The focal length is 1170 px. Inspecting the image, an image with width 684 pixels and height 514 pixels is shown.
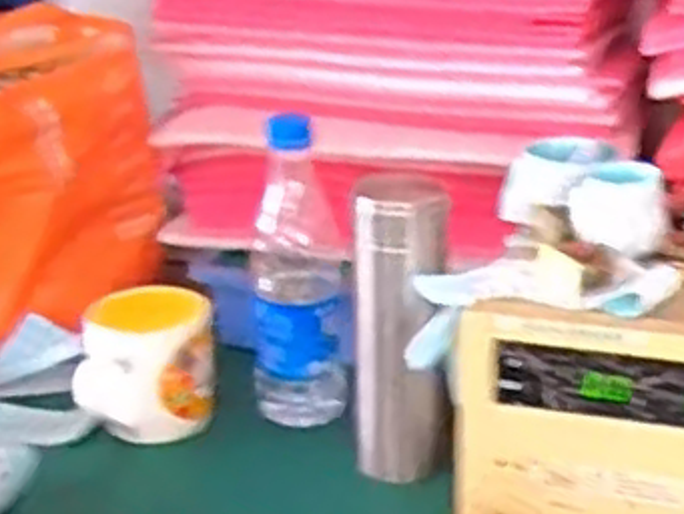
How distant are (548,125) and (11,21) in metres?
0.47

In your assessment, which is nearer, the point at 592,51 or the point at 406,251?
the point at 406,251

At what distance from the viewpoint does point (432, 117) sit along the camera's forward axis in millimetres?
1001

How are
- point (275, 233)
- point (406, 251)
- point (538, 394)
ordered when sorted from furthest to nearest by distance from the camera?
point (275, 233)
point (406, 251)
point (538, 394)

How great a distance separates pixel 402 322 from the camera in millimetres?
773

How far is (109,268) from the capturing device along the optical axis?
1.01 m

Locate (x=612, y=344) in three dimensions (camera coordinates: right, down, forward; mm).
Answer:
(154, 49, 653)

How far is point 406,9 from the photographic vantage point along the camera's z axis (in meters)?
1.00

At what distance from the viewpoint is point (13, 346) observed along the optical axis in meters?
0.96

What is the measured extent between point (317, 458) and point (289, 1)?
15.70 inches

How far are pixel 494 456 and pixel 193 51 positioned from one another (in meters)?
0.52

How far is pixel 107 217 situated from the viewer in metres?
0.99

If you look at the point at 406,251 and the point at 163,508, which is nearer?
the point at 406,251

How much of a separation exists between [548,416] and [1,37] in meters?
0.60

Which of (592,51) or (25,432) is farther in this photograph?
(592,51)

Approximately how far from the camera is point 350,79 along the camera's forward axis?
103.8 cm

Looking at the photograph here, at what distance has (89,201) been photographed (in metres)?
0.95

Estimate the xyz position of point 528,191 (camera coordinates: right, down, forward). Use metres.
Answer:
(0.127, -0.044, 0.790)

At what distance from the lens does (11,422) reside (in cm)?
87.5

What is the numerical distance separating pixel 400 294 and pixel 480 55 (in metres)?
0.31

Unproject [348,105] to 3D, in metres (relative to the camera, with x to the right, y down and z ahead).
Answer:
(0.007, -0.134, 1.050)

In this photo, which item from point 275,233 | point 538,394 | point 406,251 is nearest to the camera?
point 538,394

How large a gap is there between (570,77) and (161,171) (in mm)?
364
